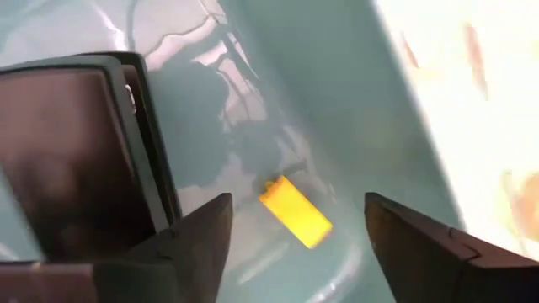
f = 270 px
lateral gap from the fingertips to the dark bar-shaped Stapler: 6 cm left.
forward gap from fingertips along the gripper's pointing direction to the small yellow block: 3 cm.
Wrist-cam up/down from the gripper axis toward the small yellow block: Down.
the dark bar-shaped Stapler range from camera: 7 cm.
